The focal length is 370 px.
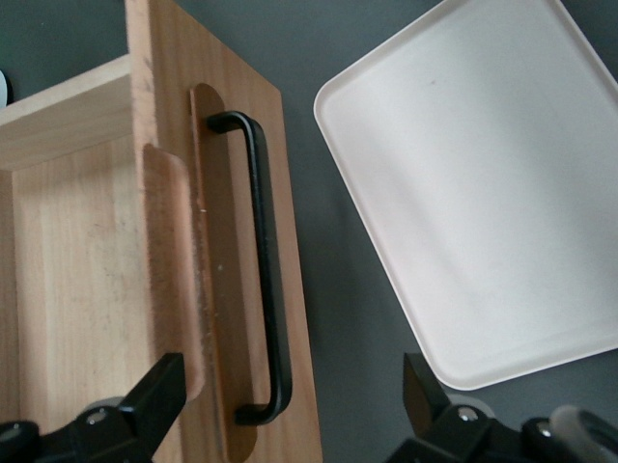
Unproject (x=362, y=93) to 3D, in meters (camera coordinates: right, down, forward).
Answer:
(0.058, -0.164, 0.438)

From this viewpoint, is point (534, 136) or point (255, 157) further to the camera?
point (534, 136)

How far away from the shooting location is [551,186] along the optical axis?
356 millimetres

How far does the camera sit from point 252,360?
20.0cm

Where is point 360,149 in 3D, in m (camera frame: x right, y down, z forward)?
(0.055, -0.097, 0.437)

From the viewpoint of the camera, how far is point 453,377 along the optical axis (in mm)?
388

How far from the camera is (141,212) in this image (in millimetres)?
166

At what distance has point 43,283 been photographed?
13.45 inches

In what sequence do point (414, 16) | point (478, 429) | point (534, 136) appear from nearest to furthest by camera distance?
point (478, 429)
point (534, 136)
point (414, 16)

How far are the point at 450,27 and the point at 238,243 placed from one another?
1.161 feet

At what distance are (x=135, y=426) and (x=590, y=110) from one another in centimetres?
42.7

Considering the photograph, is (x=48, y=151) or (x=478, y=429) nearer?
(x=478, y=429)

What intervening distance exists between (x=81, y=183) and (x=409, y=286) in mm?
338

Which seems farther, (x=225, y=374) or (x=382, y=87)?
(x=382, y=87)

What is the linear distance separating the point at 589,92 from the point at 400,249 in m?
0.232

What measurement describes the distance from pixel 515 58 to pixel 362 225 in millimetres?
231

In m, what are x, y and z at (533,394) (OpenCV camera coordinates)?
(0.214, 0.158, 0.358)

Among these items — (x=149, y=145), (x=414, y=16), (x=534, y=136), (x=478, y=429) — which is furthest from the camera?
(x=414, y=16)

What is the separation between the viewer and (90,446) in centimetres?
8.2

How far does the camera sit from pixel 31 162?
1.136ft

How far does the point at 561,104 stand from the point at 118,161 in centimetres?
40.9

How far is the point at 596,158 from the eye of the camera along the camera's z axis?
0.342m

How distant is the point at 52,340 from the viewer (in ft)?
1.095
